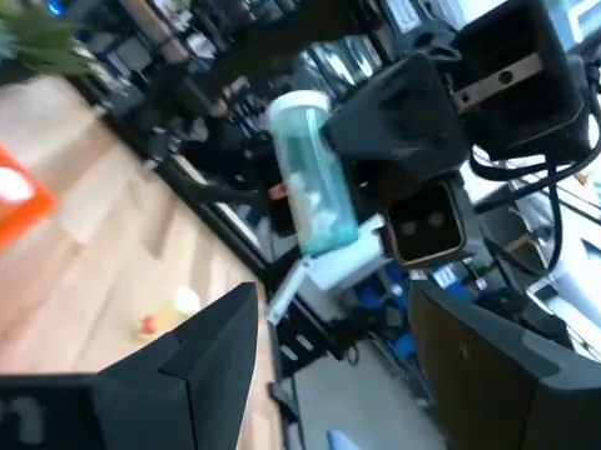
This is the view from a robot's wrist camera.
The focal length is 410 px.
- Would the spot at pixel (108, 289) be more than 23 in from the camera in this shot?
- no
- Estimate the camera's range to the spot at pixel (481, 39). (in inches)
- Around 7.9 in.
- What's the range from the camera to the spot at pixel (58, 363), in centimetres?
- I'd estimate 29.0 cm.
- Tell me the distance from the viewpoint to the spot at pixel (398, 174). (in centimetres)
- Somewhere near 24.6 cm.
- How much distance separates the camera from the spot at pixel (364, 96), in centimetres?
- The camera is 18.3 cm from the spot at pixel (364, 96).
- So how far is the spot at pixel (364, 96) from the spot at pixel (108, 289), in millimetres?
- Approximately 321 mm.
